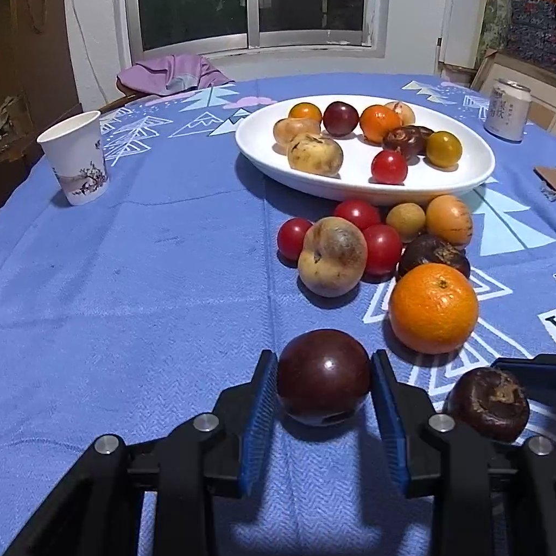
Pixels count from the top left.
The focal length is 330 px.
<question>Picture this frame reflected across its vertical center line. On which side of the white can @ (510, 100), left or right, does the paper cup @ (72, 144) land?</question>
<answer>right</answer>
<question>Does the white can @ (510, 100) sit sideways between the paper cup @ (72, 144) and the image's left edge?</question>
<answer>no</answer>
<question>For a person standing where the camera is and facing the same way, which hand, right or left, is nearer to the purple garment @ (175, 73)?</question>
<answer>left</answer>
